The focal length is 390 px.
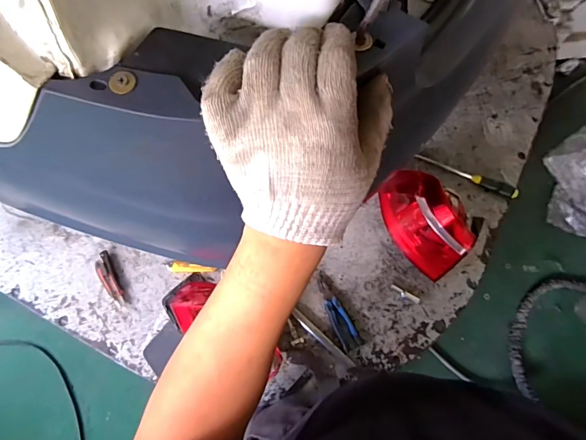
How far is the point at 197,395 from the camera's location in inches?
12.44

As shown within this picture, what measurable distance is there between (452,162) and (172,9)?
3.397 feet

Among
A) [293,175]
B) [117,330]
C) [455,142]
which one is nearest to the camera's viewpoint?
[293,175]

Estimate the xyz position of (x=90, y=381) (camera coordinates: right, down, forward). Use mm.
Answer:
(-734, 584, 1330)

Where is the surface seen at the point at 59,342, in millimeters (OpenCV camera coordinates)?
(-869, 456, 1360)

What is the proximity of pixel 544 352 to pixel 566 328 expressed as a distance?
183mm

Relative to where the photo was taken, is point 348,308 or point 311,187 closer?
point 311,187

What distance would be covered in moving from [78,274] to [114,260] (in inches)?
3.98

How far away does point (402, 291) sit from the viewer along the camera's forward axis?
102.3 cm

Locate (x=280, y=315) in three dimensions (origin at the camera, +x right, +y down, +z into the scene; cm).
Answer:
(-1.0, 7.5, 30.2)

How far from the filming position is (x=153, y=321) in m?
0.957

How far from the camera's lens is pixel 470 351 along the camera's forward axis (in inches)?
59.65

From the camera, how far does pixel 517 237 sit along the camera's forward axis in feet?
5.702

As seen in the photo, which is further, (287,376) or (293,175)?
(287,376)

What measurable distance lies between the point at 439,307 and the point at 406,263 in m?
0.136

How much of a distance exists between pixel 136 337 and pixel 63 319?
0.195 metres

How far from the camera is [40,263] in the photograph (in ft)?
3.153

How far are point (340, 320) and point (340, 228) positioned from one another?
749mm

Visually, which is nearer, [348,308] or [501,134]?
[348,308]

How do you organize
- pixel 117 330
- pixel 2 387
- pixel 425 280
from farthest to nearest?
1. pixel 2 387
2. pixel 425 280
3. pixel 117 330

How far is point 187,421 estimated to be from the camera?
1.028ft

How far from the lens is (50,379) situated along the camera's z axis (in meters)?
1.325

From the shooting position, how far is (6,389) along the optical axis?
1.333 metres
